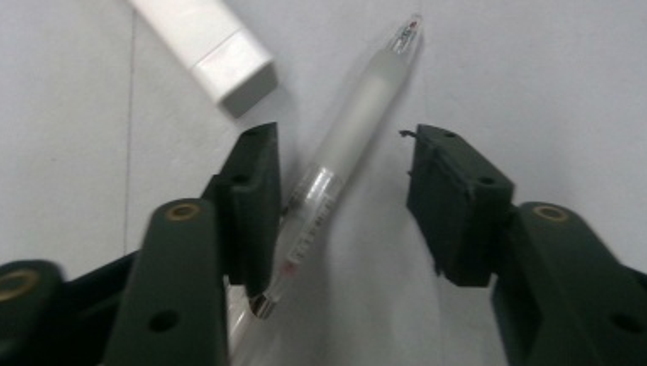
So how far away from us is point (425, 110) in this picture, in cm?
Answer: 11.1cm.
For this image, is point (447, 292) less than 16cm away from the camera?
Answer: Yep.
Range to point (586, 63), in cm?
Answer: 11.3cm.
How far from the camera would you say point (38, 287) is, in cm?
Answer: 5.4cm.
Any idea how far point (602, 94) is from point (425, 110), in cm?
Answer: 5.4cm.
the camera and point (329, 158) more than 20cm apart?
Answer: Nope.
